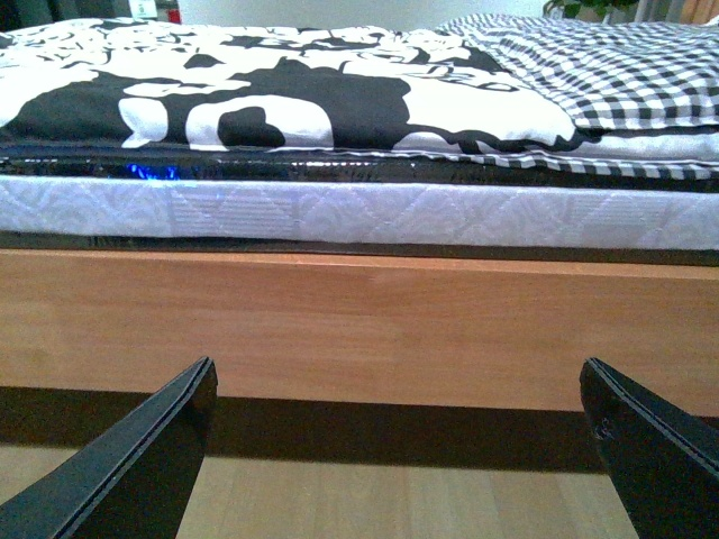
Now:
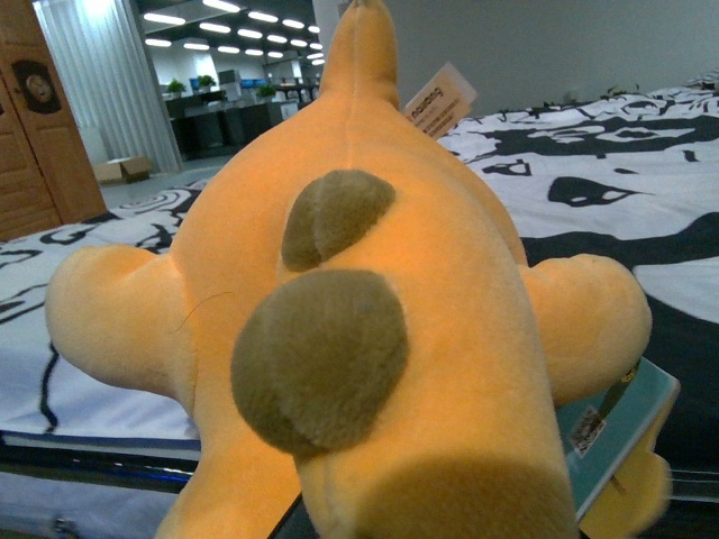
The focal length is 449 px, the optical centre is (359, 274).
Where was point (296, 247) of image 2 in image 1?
moved
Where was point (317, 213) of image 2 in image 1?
moved
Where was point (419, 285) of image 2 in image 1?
moved
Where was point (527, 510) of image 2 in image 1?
on the gripper
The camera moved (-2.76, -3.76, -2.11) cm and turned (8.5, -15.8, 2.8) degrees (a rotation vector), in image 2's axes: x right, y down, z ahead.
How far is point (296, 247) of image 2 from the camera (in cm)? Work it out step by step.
In image 1: it moved, so can't triangulate
Estimated depth ≈ 6.8 cm
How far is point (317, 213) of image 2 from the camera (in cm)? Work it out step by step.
In image 1: it moved, so can't triangulate
Estimated depth ≈ 6.6 cm
